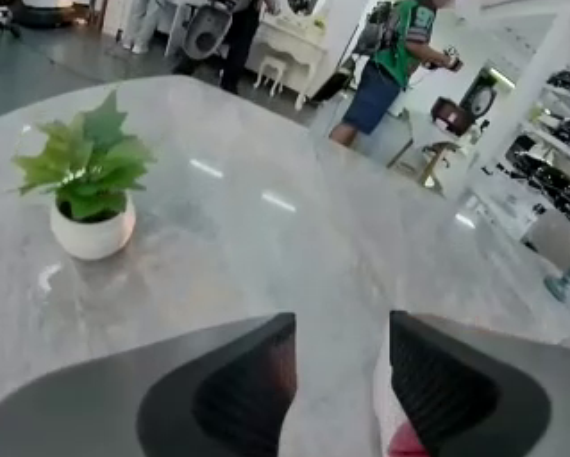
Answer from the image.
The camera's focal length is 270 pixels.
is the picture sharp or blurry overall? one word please blurry
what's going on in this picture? a gripper is held over a shiny marbled table with a small potted plant on it, with people and furniture in the room behind.
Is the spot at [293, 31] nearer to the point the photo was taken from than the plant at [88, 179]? nope
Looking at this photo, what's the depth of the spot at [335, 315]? ~24.5 cm
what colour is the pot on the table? the pot is white.
